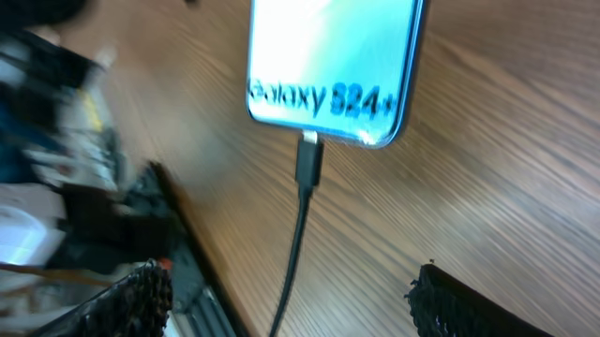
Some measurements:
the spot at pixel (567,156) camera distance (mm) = 218
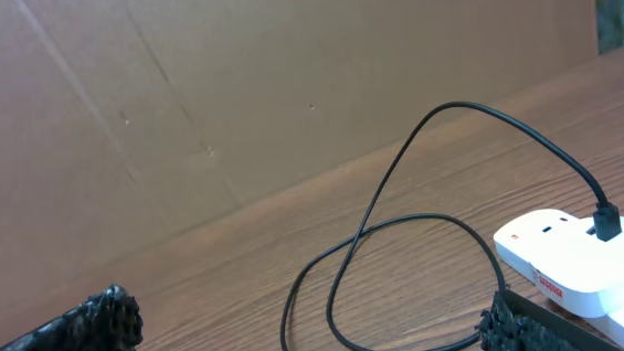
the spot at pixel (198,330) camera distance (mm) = 409
